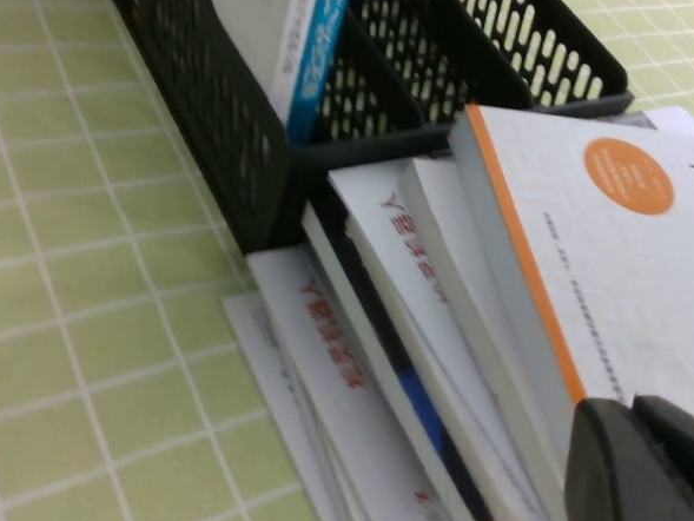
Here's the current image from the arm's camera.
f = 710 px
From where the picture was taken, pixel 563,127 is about 15.3 in away.
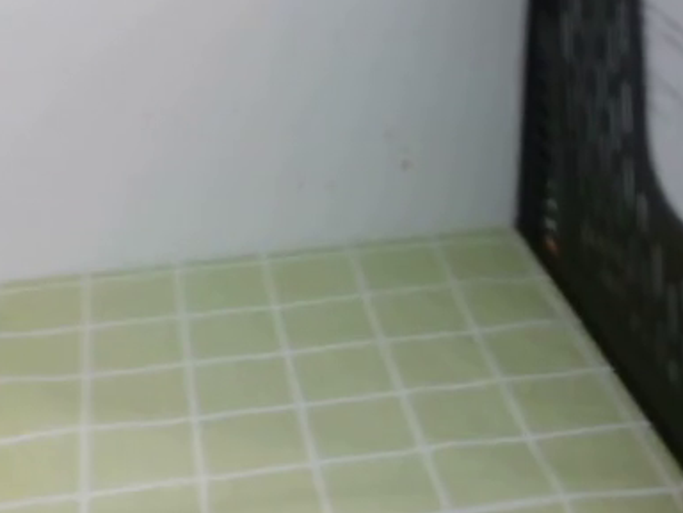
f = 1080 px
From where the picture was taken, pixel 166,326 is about 22.9 in away.
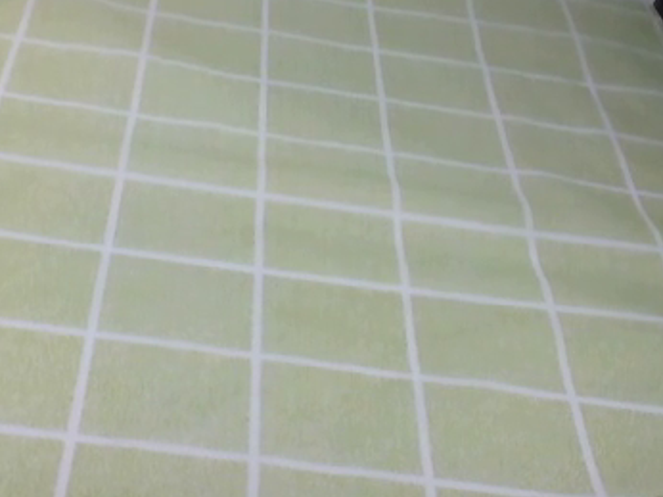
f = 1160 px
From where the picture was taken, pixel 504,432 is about 13.7 in away.
